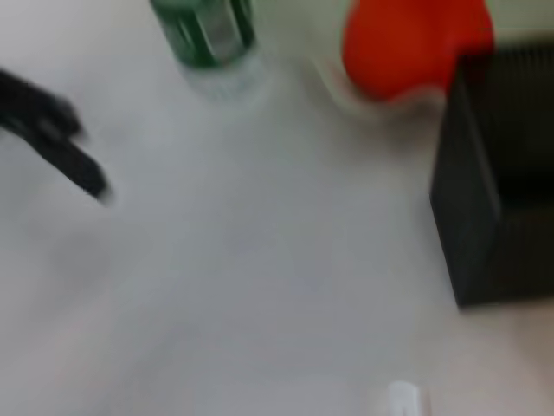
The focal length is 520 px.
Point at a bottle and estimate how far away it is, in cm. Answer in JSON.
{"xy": [210, 36], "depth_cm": 31.6}
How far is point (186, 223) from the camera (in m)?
0.328
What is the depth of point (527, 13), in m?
0.340
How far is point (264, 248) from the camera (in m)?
0.311
